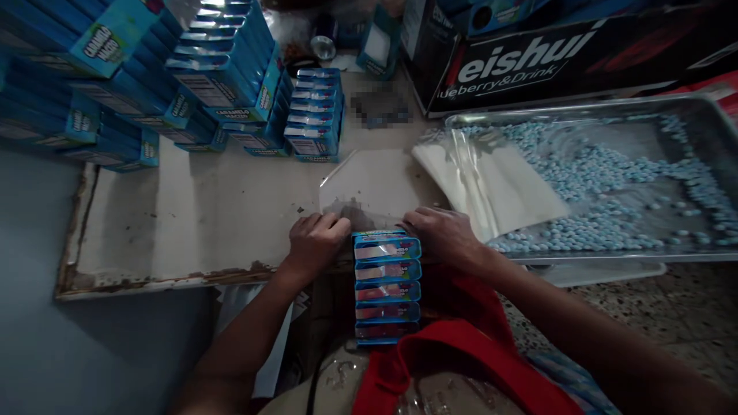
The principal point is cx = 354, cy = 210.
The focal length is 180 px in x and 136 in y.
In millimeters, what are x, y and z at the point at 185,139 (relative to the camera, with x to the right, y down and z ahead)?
(-347, -193, 379)

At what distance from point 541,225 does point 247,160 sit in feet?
2.024

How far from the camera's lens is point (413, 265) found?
234 millimetres

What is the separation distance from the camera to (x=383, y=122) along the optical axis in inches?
16.08

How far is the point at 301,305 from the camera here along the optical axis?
640mm

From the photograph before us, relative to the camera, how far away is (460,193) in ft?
1.182

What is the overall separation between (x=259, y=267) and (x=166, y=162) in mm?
385

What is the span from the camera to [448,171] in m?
0.371

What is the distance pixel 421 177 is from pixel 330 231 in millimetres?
245

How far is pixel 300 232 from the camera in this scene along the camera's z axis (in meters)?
0.262

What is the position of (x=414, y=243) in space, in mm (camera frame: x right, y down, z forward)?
(76, 55, 231)

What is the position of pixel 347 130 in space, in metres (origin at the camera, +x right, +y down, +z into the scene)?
(-0.016, -0.241, 0.422)

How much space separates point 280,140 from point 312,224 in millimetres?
238

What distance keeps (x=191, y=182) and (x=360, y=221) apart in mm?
391

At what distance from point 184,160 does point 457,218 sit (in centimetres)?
57.3

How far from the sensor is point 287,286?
0.899 ft

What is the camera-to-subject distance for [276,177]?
0.403 meters

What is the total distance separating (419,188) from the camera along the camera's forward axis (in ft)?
1.236
